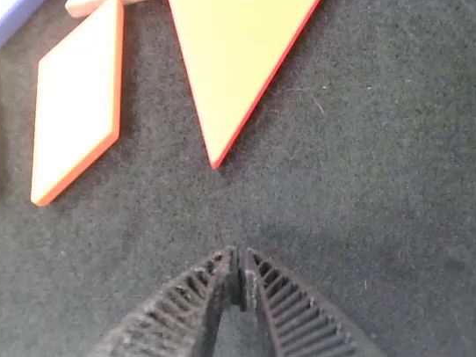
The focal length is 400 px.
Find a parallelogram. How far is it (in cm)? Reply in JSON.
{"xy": [79, 94], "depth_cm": 13.0}
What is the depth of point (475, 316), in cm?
13.0
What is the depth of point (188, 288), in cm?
10.8
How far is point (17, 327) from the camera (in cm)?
12.9
